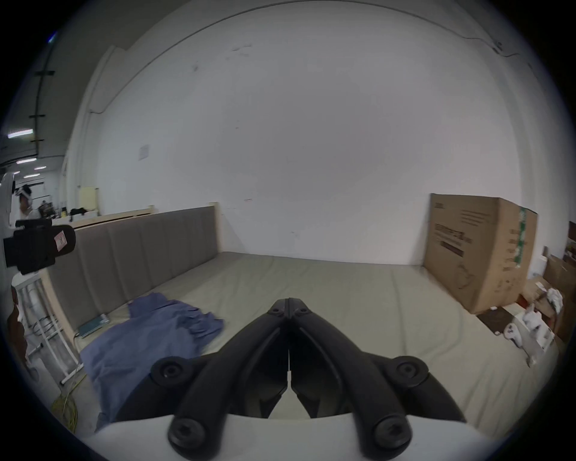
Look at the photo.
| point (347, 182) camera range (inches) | 38.6 |
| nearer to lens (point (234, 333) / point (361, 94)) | point (234, 333) |
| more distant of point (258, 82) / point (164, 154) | point (164, 154) |
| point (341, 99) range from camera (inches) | 34.0 |
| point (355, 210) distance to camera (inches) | 39.4 |
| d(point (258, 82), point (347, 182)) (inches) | 39.4 |
